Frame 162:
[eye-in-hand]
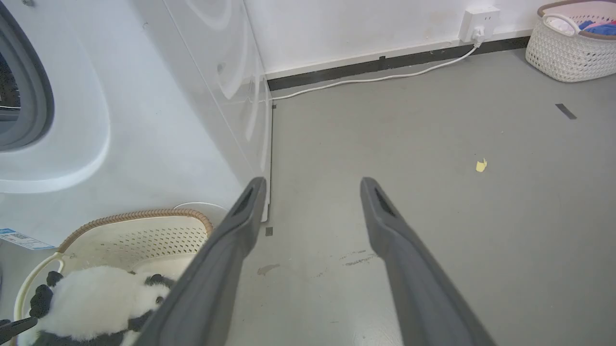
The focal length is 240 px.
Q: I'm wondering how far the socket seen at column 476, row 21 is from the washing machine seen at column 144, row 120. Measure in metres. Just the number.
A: 0.911
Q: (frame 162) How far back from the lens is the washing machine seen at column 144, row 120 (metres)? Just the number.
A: 0.291
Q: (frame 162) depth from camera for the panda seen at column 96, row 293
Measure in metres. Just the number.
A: 0.343
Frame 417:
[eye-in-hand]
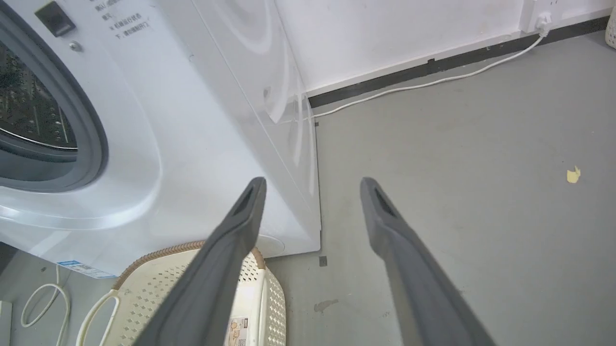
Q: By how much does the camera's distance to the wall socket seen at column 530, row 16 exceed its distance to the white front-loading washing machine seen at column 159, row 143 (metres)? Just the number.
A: 0.326
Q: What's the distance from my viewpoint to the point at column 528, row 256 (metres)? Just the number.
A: 0.393
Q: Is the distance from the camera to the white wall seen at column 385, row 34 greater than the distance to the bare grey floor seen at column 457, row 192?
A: yes
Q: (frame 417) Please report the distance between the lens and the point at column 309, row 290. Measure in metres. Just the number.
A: 0.473
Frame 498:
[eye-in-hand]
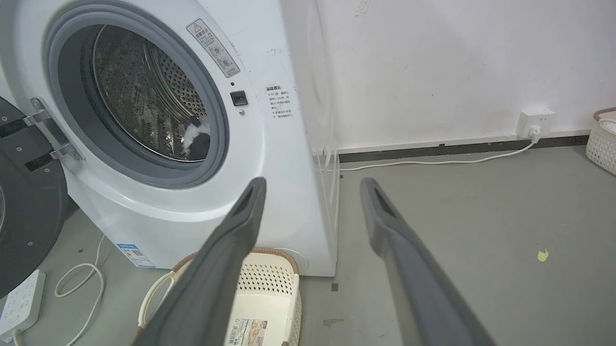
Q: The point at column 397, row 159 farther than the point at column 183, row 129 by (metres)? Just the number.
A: 0.297
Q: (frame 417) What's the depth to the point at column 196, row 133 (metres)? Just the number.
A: 0.251
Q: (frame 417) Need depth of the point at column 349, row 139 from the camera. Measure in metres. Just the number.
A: 0.693
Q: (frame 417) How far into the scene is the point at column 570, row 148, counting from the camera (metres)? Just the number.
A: 0.481
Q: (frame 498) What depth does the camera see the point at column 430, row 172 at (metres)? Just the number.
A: 0.890
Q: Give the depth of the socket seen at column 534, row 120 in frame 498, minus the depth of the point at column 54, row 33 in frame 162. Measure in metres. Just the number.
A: 0.545
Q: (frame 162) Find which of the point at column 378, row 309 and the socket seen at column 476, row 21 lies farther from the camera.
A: socket seen at column 476, row 21
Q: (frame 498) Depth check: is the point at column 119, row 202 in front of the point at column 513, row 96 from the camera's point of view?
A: yes
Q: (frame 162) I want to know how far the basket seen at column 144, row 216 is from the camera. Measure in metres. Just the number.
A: 0.427
